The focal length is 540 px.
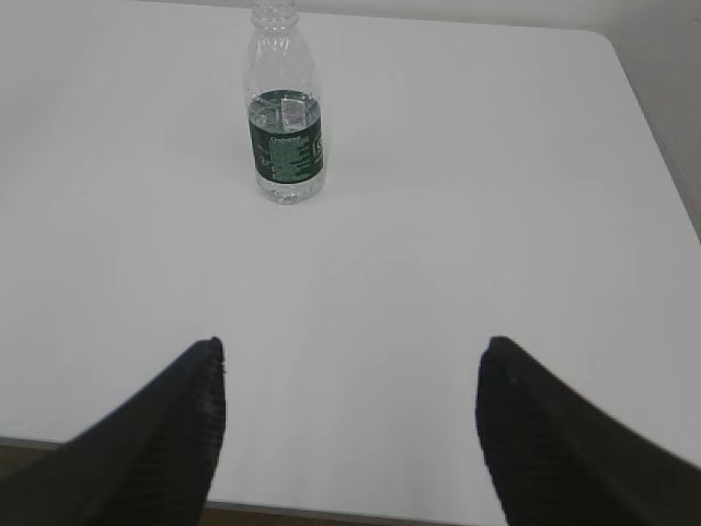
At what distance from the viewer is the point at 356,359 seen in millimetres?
370

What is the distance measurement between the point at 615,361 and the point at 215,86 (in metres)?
0.462

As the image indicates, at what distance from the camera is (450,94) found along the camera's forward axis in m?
0.582

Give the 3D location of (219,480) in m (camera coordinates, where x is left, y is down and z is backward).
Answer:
(0.077, 0.137, -0.314)

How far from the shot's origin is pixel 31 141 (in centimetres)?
50.8

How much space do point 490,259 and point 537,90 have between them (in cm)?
25.6

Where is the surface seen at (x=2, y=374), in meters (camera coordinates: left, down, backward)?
(0.229, 0.085, -0.354)

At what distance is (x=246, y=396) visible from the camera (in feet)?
1.148

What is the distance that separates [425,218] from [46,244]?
1.004 ft

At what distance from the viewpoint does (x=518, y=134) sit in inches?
21.31

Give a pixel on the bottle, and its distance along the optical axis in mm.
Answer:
(285,116), 409 mm

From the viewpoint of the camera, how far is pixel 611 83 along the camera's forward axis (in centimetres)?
60.3

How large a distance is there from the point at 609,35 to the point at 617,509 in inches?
29.44

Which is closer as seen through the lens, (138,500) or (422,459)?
(138,500)

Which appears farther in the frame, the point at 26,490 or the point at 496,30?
the point at 496,30

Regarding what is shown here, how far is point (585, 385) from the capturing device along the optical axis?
363 mm

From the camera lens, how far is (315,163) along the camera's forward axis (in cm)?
44.8

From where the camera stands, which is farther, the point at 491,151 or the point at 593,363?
the point at 491,151
